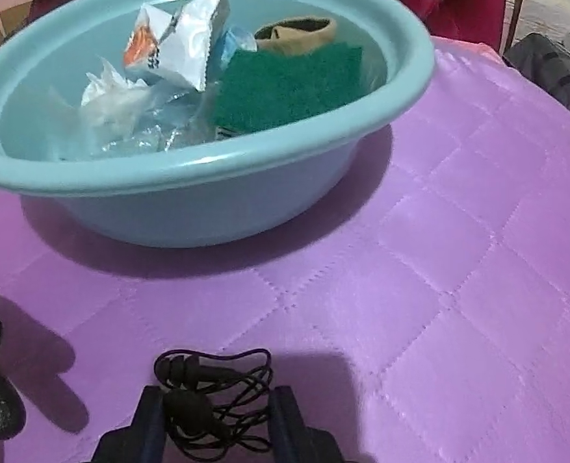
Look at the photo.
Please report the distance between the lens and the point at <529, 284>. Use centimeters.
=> 19.6
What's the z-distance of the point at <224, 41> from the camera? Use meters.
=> 0.219
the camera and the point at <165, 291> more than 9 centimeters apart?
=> yes
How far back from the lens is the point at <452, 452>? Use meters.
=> 0.145
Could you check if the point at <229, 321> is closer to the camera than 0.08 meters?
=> no
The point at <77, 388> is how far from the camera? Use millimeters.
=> 161
